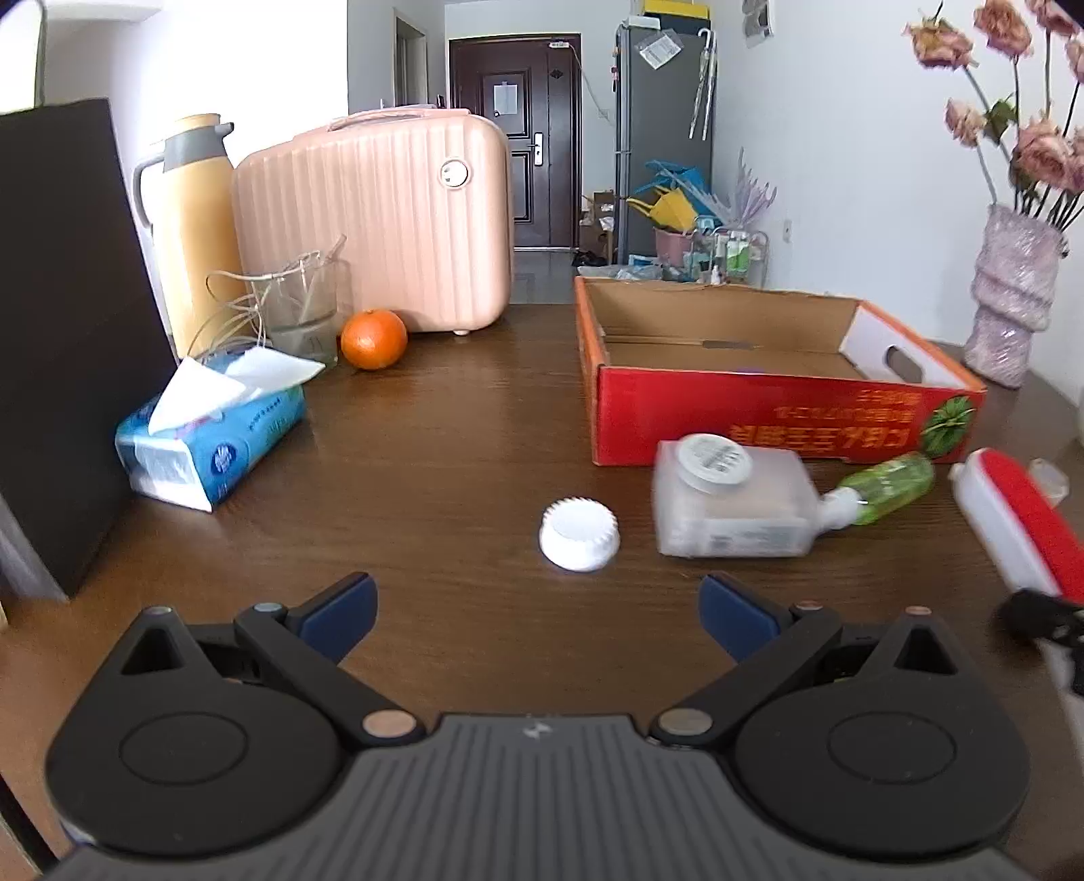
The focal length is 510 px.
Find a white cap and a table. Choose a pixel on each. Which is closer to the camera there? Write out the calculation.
White cap: at (580, 534), depth ~ 25.7 cm
Table: at (441, 434), depth ~ 36.7 cm
Comparison: 25.7 < 36.7
Answer: white cap
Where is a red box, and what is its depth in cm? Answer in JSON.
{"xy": [780, 414], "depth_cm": 30.2}
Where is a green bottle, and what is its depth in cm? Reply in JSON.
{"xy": [885, 483], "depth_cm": 26.0}
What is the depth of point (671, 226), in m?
2.438
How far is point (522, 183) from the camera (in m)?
4.225
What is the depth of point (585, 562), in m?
0.254
